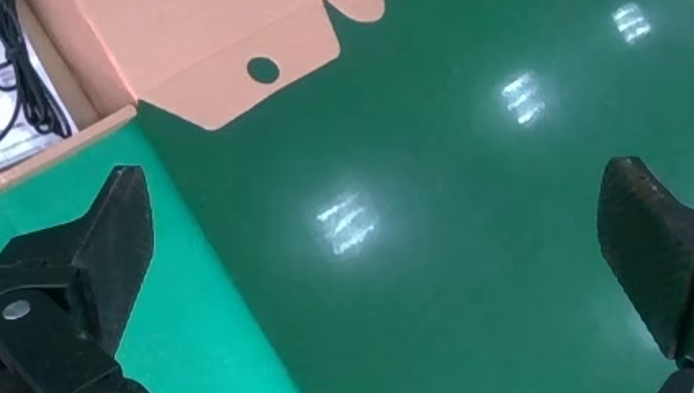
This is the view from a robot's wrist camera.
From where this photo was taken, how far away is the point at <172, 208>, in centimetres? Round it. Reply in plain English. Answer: The point at <172, 208> is at a depth of 50 centimetres.
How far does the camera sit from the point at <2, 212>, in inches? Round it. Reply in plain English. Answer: From the lens, the point at <2, 212> is about 17 inches away.
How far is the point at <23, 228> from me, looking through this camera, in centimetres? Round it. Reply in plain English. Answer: From the lens, the point at <23, 228> is about 45 centimetres away.
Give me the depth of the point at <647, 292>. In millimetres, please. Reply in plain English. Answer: The point at <647, 292> lies at roughly 133 millimetres from the camera.
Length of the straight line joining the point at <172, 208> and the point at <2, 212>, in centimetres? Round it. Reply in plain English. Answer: The distance from the point at <172, 208> to the point at <2, 212> is 11 centimetres.
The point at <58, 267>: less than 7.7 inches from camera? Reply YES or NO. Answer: YES.
